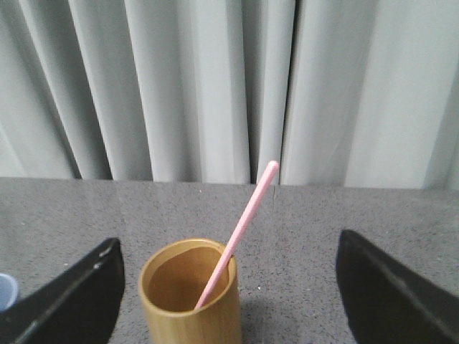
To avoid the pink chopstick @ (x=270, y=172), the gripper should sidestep left.
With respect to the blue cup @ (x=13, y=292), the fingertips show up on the right side of the frame.
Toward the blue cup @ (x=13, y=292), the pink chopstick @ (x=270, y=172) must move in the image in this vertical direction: down.
